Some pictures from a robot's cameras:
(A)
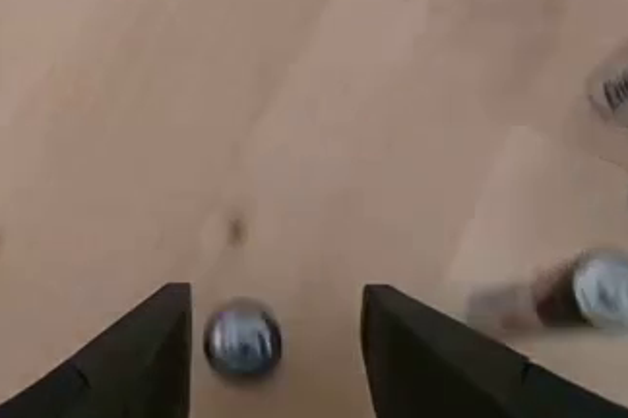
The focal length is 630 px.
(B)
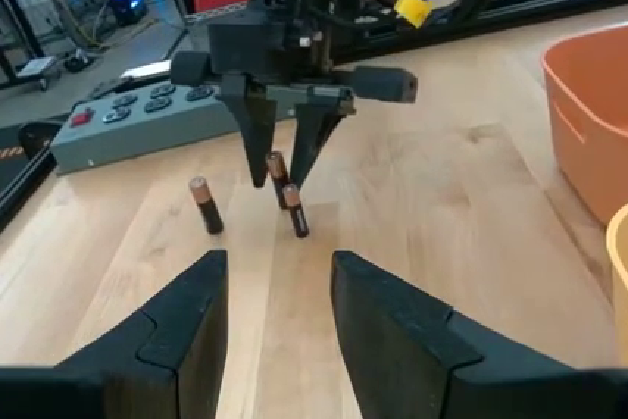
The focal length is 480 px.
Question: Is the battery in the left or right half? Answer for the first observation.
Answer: right

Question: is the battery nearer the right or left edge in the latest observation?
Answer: left

